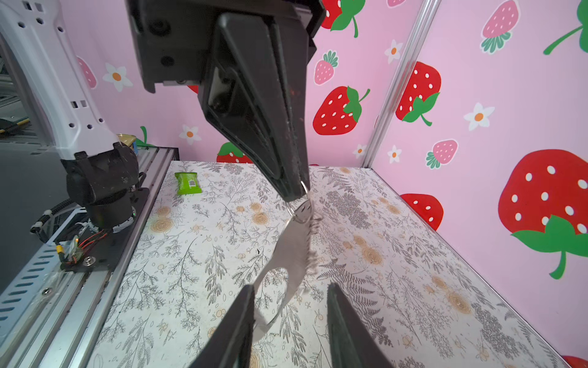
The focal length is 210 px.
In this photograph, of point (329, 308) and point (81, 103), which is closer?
point (329, 308)

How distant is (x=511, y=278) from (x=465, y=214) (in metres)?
0.148

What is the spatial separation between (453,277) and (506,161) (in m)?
0.271

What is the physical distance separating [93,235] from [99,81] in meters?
0.413

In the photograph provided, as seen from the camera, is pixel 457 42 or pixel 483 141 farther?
pixel 457 42

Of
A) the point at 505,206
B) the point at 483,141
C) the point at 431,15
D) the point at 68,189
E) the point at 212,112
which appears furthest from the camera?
the point at 431,15

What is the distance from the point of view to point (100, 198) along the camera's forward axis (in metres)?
0.330

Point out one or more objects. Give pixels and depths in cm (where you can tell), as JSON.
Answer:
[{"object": "green packet", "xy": [187, 183], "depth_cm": 52.8}, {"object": "keyring", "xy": [295, 248]}]

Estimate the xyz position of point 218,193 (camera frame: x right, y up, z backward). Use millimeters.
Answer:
(-186, -34, -535)

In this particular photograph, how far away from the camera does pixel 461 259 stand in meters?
0.515

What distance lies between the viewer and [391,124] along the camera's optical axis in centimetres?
77.0

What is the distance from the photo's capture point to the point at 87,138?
301 millimetres

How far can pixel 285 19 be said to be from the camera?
0.099 m

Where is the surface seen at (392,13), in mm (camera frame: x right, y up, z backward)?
(307, 465, -618)

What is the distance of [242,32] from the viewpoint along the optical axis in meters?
0.087

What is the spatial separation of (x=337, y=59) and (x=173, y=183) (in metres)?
0.588

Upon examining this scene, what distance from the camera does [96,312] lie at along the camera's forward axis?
11.21 inches

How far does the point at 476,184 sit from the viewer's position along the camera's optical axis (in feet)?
1.680
